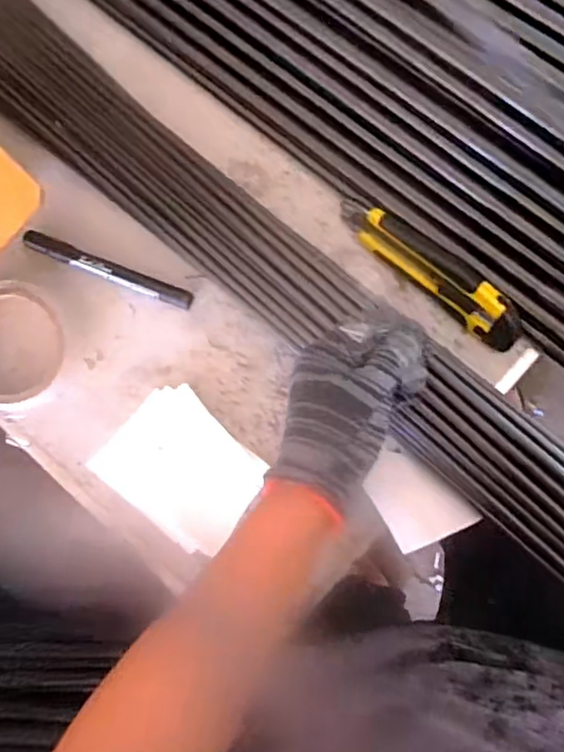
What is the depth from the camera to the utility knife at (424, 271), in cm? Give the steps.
Edge pixels: (345, 199), (518, 340)
Real size across the view ≈ 16.4 cm
Size in pixels = sqrt((518 - 345)^2 + (340 - 199)^2) = 223 px
Focal length ≈ 640 px
Distance from the camera = focal length * real size / size in pixels = 640 * 16.4 / 223 = 47.1 cm
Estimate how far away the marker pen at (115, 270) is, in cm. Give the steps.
Edge pixels: (22, 235), (192, 304)
Real size across the view ≈ 14.0 cm
Size in pixels = sqrt((192 - 22)^2 + (304 - 235)^2) = 183 px
Distance from the camera = focal length * real size / size in pixels = 640 * 14.0 / 183 = 49.0 cm
